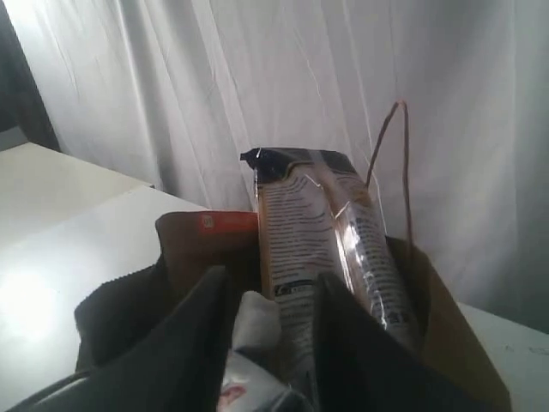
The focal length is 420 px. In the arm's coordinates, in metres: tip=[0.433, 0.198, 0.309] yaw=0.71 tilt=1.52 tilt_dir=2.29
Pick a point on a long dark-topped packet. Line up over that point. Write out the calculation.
Long dark-topped packet: pixel (318, 232)
Where the gripper would land: (296, 377)
Offset right in the picture ≈ 0.016 m
Offset up in the picture ≈ 0.132 m
Picture right, in the arm's axes = (cos(yaw), sin(yaw)) = (cos(0.71), sin(0.71)) = (0.758, 0.652)
Picture up, in the arm's axes = (-sin(yaw), cos(yaw)) = (-0.652, 0.758)
Move = offset right * picture right + offset up * picture up = 0.016 * (0.758, 0.652) + 0.132 * (-0.652, 0.758) = (-0.074, 0.110) m
Goal = tip + move = (0.433, 0.198) + (-0.074, 0.110) = (0.359, 0.308) m
Length of the move = sqrt((-0.074)^2 + 0.110^2) = 0.133 m
Already lined up (within 0.02 m)? 0.133 >= 0.02, so no
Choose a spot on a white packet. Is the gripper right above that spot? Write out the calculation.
White packet: pixel (255, 330)
Where the gripper would land: (296, 377)
Offset right in the picture ≈ -0.021 m
Offset up in the picture ≈ 0.051 m
Picture right, in the arm's axes = (cos(yaw), sin(yaw)) = (cos(0.71), sin(0.71)) = (0.758, 0.652)
Picture up, in the arm's axes = (-sin(yaw), cos(yaw)) = (-0.652, 0.758)
Move = offset right * picture right + offset up * picture up = -0.021 * (0.758, 0.652) + 0.051 * (-0.652, 0.758) = (-0.049, 0.025) m
Goal = tip + move = (0.433, 0.198) + (-0.049, 0.025) = (0.384, 0.223) m
Length of the move = sqrt((-0.049)^2 + 0.025^2) = 0.055 m
Lined up (within 0.02 m)? 0.055 >= 0.02, so no
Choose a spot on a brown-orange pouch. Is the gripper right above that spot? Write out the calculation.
Brown-orange pouch: pixel (206, 235)
Where the gripper would land: (296, 377)
Offset right in the picture ≈ -0.051 m
Offset up in the picture ≈ 0.127 m
Picture right, in the arm's axes = (cos(yaw), sin(yaw)) = (cos(0.71), sin(0.71)) = (0.758, 0.652)
Picture up, in the arm's axes = (-sin(yaw), cos(yaw)) = (-0.652, 0.758)
Move = offset right * picture right + offset up * picture up = -0.051 * (0.758, 0.652) + 0.127 * (-0.652, 0.758) = (-0.121, 0.063) m
Goal = tip + move = (0.433, 0.198) + (-0.121, 0.063) = (0.312, 0.261) m
Length of the move = sqrt((-0.121)^2 + 0.063^2) = 0.136 m
Lined up (within 0.02 m)? 0.136 >= 0.02, so no
